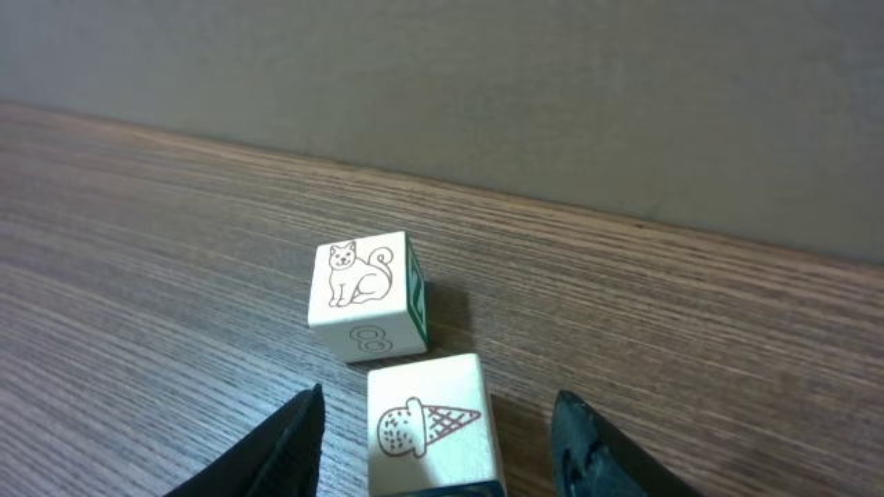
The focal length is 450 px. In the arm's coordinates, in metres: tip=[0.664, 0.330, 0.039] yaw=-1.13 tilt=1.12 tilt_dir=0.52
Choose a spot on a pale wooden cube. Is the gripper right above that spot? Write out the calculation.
Pale wooden cube: at (434, 450)
Spot straight below the gripper: (444, 429)
Offset right in the picture ≈ -0.002 m
Offset up in the picture ≈ -0.005 m
Picture right, in the arm's axes = (cos(yaw), sin(yaw)) = (cos(-1.13), sin(-1.13)) = (0.427, -0.904)
Picture up, in the arm's axes = (-sin(yaw), cos(yaw)) = (0.904, 0.427)
Move = offset right × picture right + offset up × picture up = -0.002 × (0.427, -0.904) + (-0.005) × (0.904, 0.427) = (-0.005, 0.000) m
New position = tip + move = (0.664, 0.330) + (-0.005, 0.000) = (0.659, 0.330) m
Length of the move = √((-0.005)² + 0.000²) = 0.005 m
Lined up (within 0.02 m)? 0.005 < 0.02, so yes
